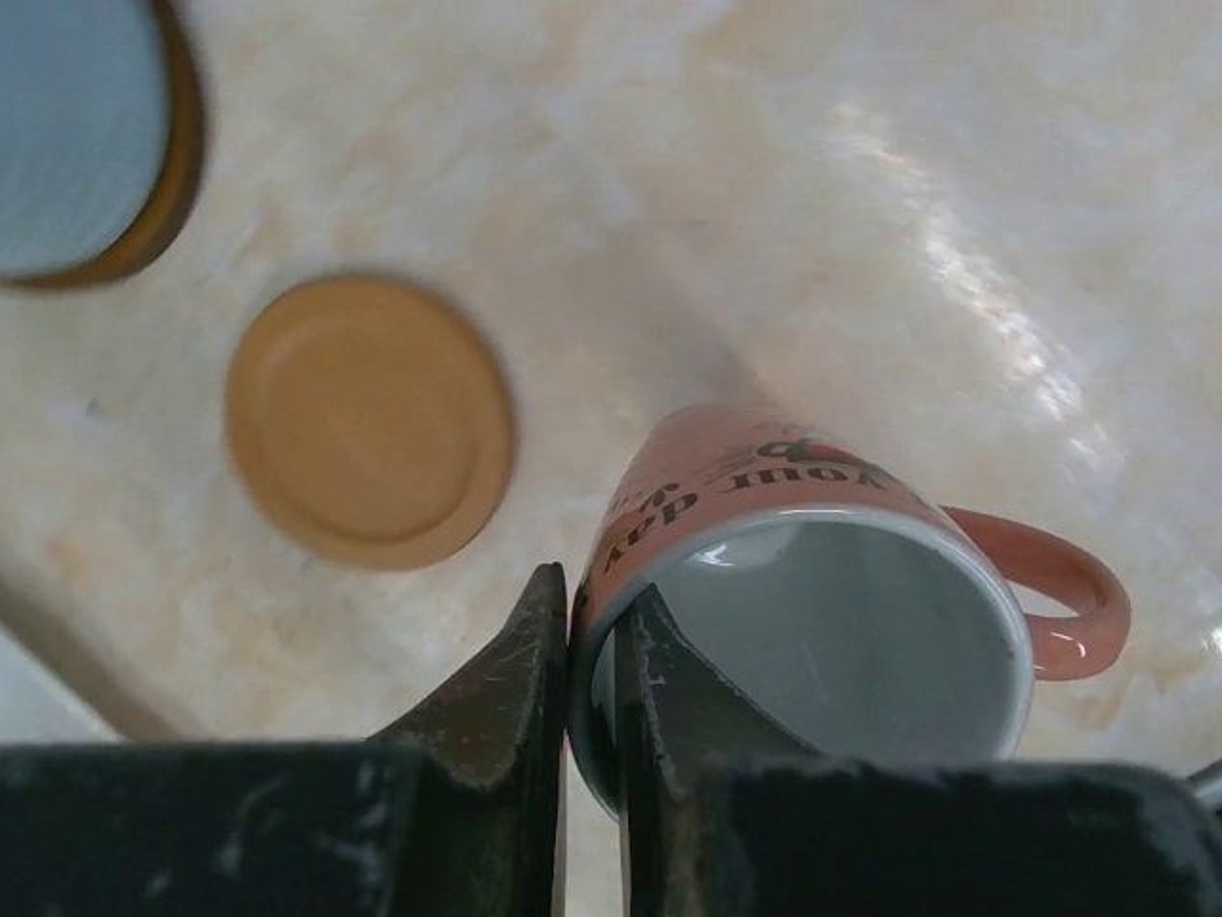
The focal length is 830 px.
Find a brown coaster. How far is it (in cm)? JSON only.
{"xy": [369, 415], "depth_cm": 24.7}
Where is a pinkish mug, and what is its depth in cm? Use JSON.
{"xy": [915, 631], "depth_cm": 14.0}
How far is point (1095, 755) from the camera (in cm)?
25.1
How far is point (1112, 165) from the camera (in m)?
0.205
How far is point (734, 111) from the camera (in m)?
0.213
